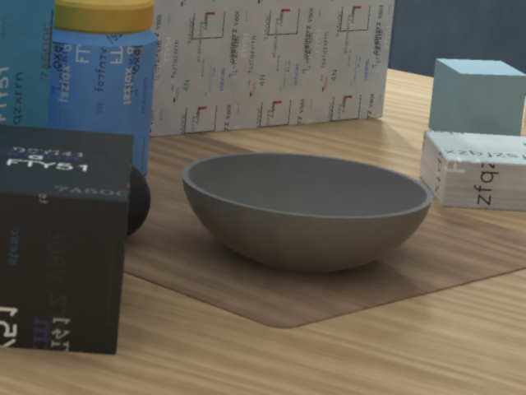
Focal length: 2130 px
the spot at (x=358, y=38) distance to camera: 1.32 m.
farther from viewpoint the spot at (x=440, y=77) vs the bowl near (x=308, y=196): The spot at (x=440, y=77).
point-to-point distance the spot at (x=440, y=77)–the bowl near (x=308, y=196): 0.28 m.
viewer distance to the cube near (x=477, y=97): 1.30 m.
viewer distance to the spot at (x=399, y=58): 2.72 m.
